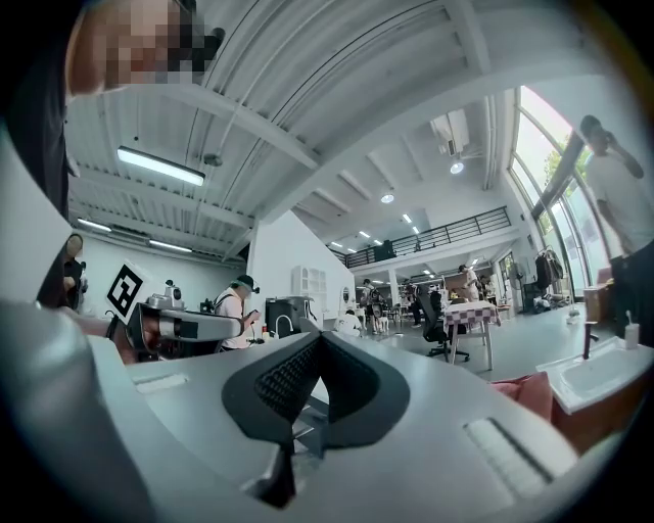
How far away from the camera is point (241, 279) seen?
1.43 metres

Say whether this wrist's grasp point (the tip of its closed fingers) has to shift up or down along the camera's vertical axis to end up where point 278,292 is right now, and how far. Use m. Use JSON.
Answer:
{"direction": "down", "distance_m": 0.719}

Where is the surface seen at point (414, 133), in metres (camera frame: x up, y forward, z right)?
(3.882, 3.640, 2.784)

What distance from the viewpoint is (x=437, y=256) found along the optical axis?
16.624 ft

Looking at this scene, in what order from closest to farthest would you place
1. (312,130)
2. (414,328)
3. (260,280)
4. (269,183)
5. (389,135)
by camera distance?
(389,135), (312,130), (269,183), (260,280), (414,328)

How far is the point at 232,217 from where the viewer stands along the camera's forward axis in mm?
2581

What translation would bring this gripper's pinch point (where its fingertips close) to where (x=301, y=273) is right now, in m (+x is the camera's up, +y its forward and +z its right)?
(-0.332, 3.606, -0.559)

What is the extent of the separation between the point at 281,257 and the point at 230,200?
5.614 ft

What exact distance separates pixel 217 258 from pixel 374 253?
654.8 centimetres

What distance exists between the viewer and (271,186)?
2081mm

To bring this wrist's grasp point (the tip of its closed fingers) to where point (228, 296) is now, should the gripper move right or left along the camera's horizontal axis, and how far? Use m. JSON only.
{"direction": "left", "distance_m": 0.891}

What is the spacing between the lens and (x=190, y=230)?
3.06 meters

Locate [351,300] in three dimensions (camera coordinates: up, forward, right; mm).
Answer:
(-1508, 5202, 895)

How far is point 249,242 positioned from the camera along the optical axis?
3439 mm

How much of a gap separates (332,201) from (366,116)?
19.710 ft

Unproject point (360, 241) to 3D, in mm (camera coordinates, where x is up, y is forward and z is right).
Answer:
(831, 7916, 1828)

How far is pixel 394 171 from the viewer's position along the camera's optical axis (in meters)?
5.50

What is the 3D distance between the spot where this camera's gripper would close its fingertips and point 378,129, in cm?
159.8

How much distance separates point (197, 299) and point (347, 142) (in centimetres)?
555.7

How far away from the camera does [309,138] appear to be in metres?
1.41

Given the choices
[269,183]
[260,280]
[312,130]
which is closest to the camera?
[312,130]

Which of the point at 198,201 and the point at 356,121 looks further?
the point at 198,201

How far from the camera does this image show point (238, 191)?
2.10m

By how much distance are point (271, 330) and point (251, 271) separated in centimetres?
94.0

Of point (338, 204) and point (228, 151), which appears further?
point (338, 204)

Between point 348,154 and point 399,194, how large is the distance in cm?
614.7

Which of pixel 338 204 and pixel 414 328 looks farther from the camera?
pixel 338 204
